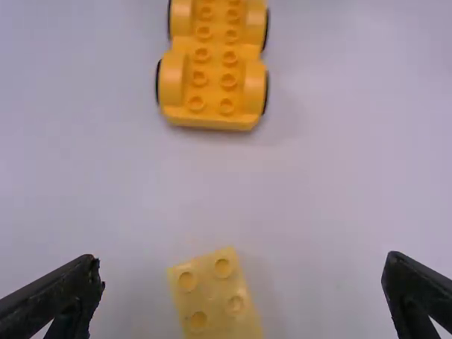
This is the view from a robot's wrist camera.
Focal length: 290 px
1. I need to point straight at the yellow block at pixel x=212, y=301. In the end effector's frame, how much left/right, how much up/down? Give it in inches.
0.5 inches to the left; 1.3 inches down
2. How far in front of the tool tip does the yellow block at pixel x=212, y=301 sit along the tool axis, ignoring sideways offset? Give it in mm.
15 millimetres
